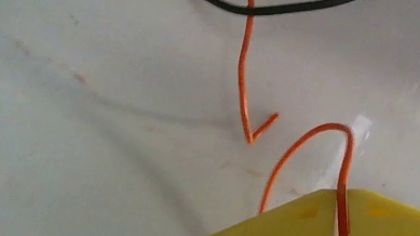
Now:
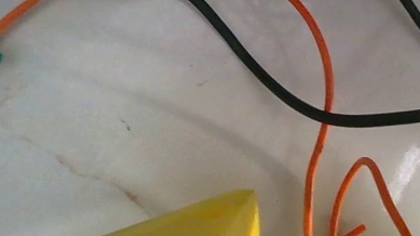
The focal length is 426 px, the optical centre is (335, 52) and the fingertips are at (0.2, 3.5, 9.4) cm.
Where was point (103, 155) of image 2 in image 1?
[54, 42]
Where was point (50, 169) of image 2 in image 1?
[8, 50]
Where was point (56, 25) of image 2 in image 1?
out of view
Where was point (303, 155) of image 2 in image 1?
[232, 52]
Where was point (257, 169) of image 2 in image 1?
[192, 61]
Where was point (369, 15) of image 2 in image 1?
out of view
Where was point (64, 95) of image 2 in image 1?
out of view
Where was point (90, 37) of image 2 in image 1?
out of view
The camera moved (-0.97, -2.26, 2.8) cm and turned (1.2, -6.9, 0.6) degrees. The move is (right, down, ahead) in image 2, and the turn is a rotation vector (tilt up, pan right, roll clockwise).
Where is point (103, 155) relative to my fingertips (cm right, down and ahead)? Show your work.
Match in image 1: (54, 42)
Lens distortion: small
Without the rotation = (54, 42) rotated by (-1.2, 6.9, -0.6) degrees = (123, 54)
Shift in y = 54 - 155 = -101 px
Pixels from centre = 54 - 52 = 2 px
Depth = (focal length * move down - pixels from centre * move ahead) / shift = (426 * (-2.26) - 2 * 2.8) / (-101) = (-962.76 - 5.6) / (-101) = -968.36 / (-101) = 9.6 cm
Right of the camera = (x - centre x) * depth / focal length = (103 - 335) * 9.6 / 426 = -5.2 cm
Down from the camera = (y - centre y) * depth / focal length = (155 - 52) * 9.6 / 426 = 2.3 cm
Offset = (right, down, depth) - fingertips = (-5.2, 2.3, 9.6) - (0.2, 3.5, 9.4) = (-5.4, -1.2, 0.2) cm
Is that point where the fingertips would close? no
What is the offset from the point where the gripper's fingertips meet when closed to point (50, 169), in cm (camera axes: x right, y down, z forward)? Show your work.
Match in image 1: (8, 50)
Lens distortion: small
Without the rotation = (8, 50) rotated by (-1.2, 6.9, -0.6) degrees = (83, 62)
Shift in y = 62 - 169 = -107 px
Pixels from centre = 62 - 52 = 10 px
Depth = (focal length * move down - pixels from centre * move ahead) / shift = (426 * (-2.26) - 10 * 2.8) / (-107) = (-962.76 - 28) / (-107) = -990.76 / (-107) = 9.3 cm
Right of the camera = (x - centre x) * depth / focal length = (50 - 335) * 9.3 / 426 = -6.2 cm
Down from the camera = (y - centre y) * depth / focal length = (169 - 52) * 9.3 / 426 = 2.6 cm
Offset = (right, down, depth) - fingertips = (-6.2, 2.6, 9.3) - (0.2, 3.5, 9.4) = (-6.4, -0.9, -0.1) cm
Is that point where the fingertips would close? no
